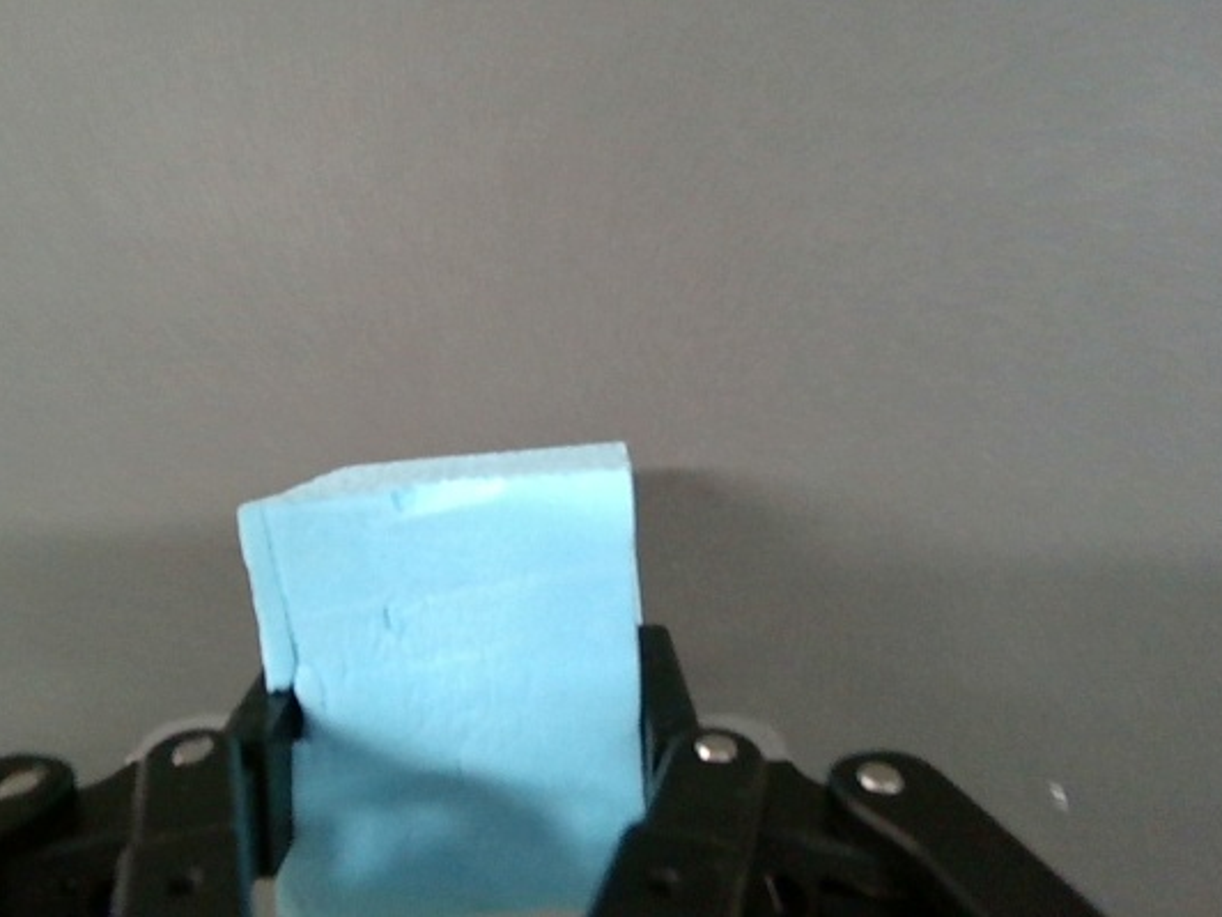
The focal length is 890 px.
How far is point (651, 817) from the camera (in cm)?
10.1
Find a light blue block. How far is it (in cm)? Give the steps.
Position in the image: (449, 605)
Edges: (302, 701), (637, 673)
Size in the image = √((637 - 302)² + (701 - 673)²) = 336 px
Physical size ≈ 5.1 cm
Distance = focal length · physical size / size in the image = 890 · 5.1 / 336 = 13.5 cm
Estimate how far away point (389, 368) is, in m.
0.226
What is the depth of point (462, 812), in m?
0.133
